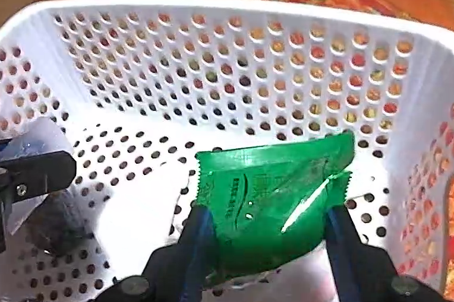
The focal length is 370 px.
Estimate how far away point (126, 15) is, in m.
0.216
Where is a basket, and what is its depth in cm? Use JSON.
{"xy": [145, 81], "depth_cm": 26.3}
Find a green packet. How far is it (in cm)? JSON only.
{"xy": [270, 196], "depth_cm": 12.8}
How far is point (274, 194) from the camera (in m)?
0.128
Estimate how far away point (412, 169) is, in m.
0.219
